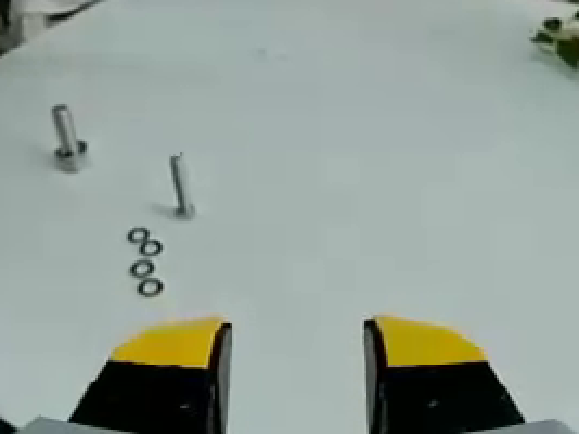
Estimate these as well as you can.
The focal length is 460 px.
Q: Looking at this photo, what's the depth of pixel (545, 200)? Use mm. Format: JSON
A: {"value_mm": 395}
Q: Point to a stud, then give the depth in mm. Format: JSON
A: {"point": [181, 183], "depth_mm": 367}
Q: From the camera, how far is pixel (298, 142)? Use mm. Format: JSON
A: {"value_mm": 476}
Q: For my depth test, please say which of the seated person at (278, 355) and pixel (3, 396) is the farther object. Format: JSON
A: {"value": null}
